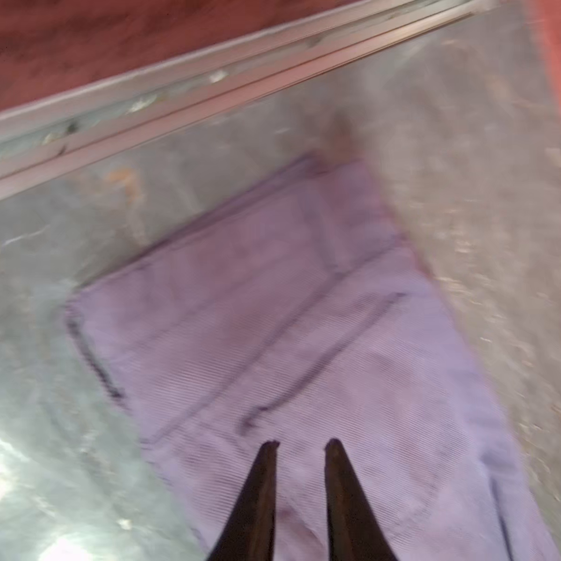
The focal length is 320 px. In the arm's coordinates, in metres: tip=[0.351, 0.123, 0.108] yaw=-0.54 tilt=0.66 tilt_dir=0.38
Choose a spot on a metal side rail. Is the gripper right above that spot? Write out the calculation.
Metal side rail: pixel (25, 137)
Where the gripper would land: (231, 378)
Error right in the image ≈ -0.112 m
Error up in the image ≈ 0.134 m
Image right, in the arm's axes = (cos(yaw), sin(yaw)) = (cos(-0.54), sin(-0.54)) = (0.858, -0.514)
Image up, in the arm's axes = (-sin(yaw), cos(yaw)) = (0.514, 0.858)
Move = error right × image right + error up × image up = -0.112 × (0.858, -0.514) + 0.134 × (0.514, 0.858) = (-0.027, 0.173) m
Goal = tip + move = (0.351, 0.123) + (-0.027, 0.173) = (0.324, 0.296) m
Length of the move = √((-0.027)² + 0.173²) = 0.175 m
Lined up (within 0.02 m)? 0.175 ≥ 0.02, so no
